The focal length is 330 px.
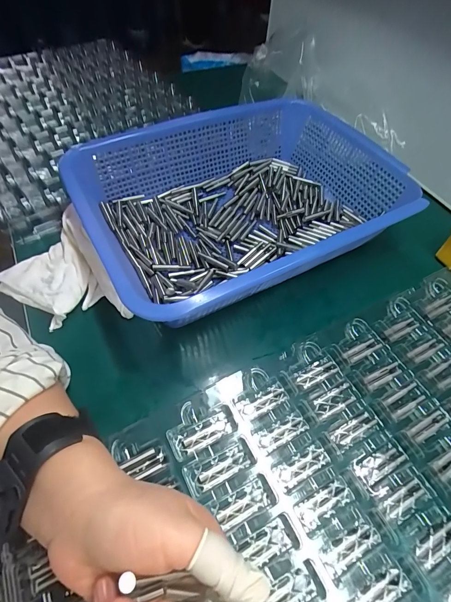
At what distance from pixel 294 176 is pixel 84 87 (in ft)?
1.485

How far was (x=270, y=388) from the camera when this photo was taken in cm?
30.5

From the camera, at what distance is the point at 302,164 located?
19.99 inches

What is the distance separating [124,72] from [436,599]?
866 millimetres

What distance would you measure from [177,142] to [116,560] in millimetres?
432

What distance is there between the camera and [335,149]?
47.3cm

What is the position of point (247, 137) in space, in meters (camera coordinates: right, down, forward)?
(0.032, -0.241, 0.484)

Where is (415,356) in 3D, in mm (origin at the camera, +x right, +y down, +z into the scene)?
(194, 56, 336)

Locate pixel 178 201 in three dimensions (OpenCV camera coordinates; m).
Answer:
(-0.064, -0.136, 0.448)

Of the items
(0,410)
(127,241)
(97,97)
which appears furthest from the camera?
(97,97)

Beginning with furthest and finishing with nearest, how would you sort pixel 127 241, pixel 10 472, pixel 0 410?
pixel 127 241, pixel 0 410, pixel 10 472

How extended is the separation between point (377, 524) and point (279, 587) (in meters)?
0.087

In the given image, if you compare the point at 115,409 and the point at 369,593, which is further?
the point at 115,409

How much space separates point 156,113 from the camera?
576 millimetres

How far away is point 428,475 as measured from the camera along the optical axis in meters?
0.274

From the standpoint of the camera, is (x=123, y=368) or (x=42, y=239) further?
(x=42, y=239)

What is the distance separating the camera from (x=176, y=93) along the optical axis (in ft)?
2.021

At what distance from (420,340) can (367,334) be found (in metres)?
0.056

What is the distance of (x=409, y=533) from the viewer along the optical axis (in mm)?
248

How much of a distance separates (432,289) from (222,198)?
0.288 meters

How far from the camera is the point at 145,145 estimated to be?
410 mm

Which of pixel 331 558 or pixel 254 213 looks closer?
pixel 331 558

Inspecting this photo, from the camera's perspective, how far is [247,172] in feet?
1.602
